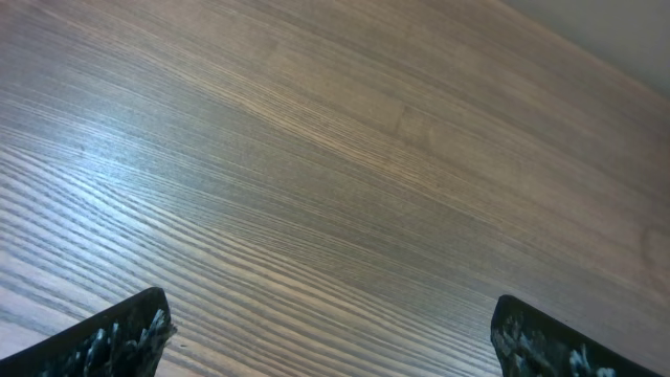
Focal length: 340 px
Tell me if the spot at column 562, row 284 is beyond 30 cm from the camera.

Yes.

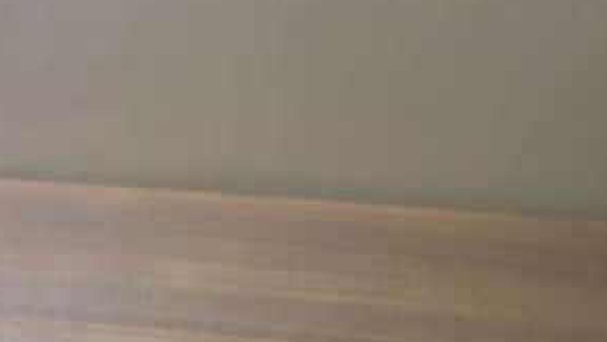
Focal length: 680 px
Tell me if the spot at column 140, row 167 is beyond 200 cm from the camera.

No.

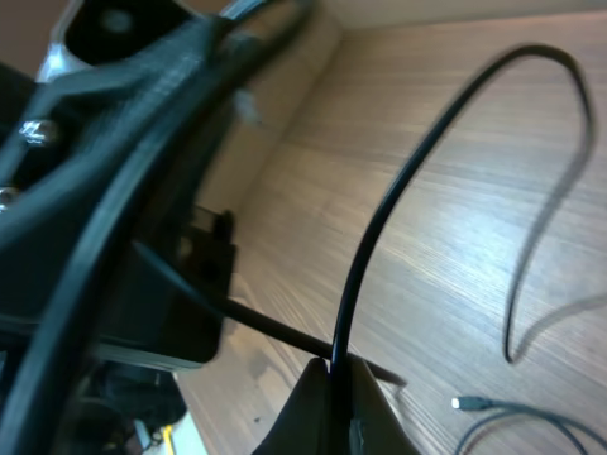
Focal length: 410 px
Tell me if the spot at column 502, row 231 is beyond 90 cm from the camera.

No.

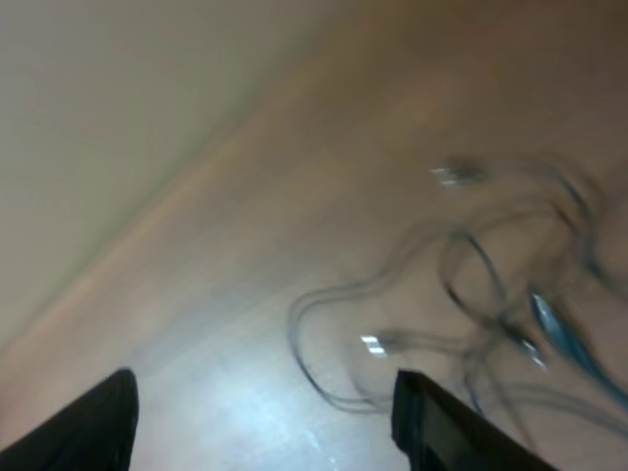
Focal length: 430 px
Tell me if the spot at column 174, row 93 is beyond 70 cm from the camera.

No.

